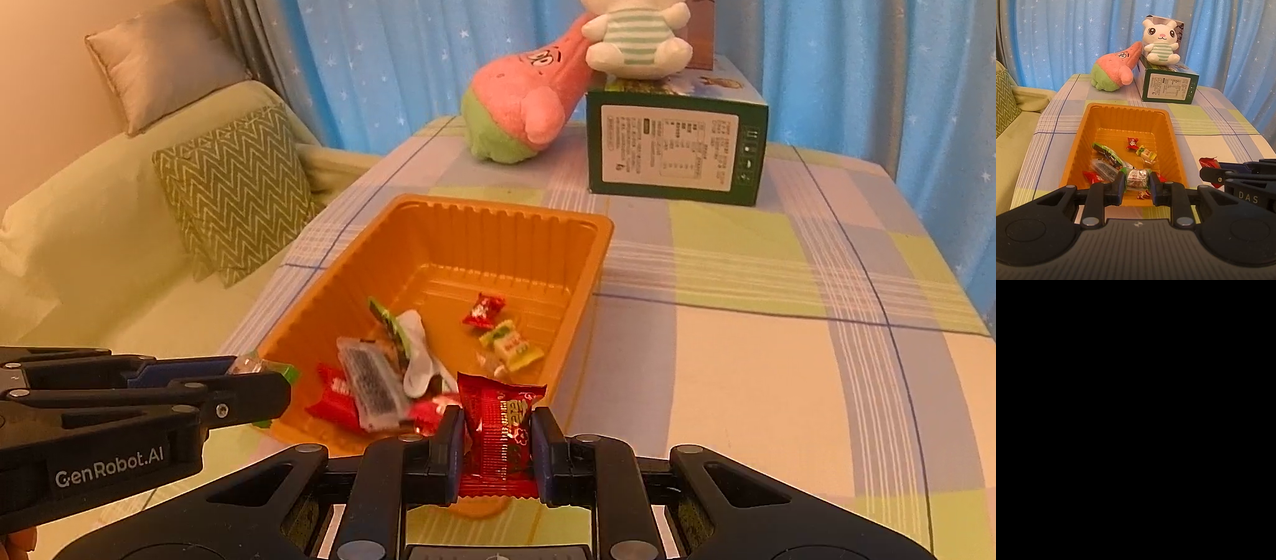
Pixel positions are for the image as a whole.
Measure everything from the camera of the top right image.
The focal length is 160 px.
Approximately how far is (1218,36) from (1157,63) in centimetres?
48.7

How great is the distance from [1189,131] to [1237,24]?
703 millimetres

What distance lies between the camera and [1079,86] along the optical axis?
0.615m

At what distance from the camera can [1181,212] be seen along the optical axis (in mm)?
67

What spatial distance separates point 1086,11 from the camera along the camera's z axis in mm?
641

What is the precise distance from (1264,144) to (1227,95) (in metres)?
0.533

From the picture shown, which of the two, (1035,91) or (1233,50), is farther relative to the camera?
(1035,91)

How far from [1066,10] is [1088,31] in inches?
9.55

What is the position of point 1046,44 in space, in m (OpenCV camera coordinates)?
(-0.619, -0.648, 0.838)

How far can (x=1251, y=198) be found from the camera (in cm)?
10.6

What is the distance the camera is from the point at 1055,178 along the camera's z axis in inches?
12.13

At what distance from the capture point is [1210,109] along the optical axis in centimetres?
61.0

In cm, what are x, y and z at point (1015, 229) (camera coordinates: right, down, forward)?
(-5.0, 3.8, 4.5)

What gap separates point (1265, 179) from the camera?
10.8 centimetres

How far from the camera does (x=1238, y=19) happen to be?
1.782ft

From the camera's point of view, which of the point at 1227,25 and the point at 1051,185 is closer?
the point at 1051,185

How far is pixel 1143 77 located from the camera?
0.530 m

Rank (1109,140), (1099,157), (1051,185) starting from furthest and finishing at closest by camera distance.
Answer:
1. (1109,140)
2. (1099,157)
3. (1051,185)

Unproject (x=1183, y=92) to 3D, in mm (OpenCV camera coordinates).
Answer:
(178, -177, 572)

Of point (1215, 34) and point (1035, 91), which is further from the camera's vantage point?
point (1035, 91)

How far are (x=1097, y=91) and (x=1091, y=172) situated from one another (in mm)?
393

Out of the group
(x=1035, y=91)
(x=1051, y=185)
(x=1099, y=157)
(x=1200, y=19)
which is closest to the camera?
(x=1051, y=185)

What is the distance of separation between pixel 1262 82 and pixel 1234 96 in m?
0.232
